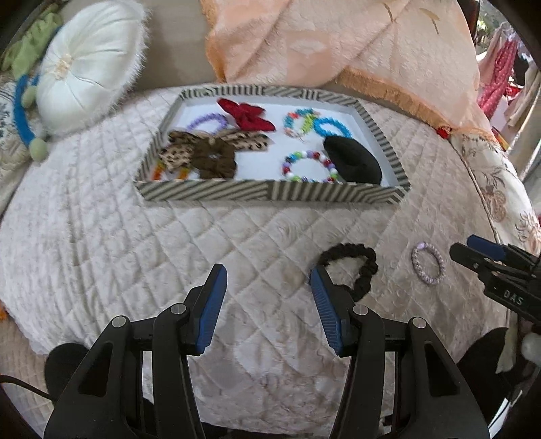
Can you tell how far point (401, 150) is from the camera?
The camera is 312 millimetres from point (401, 150).
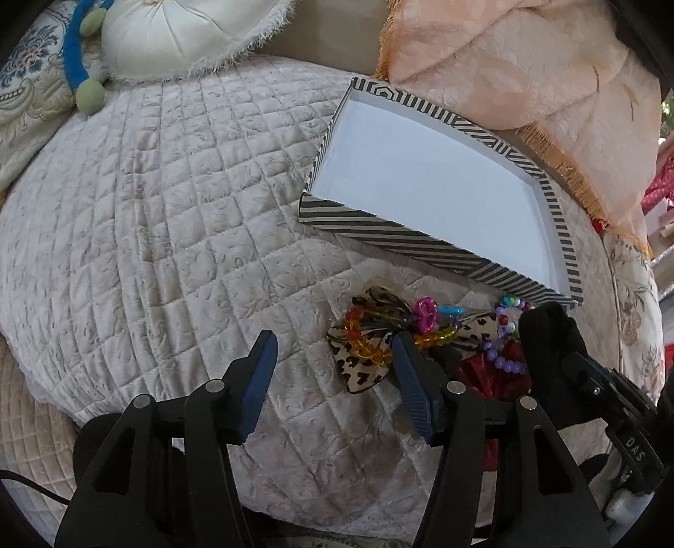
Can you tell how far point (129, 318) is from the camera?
The camera is 139 millimetres from point (129, 318).
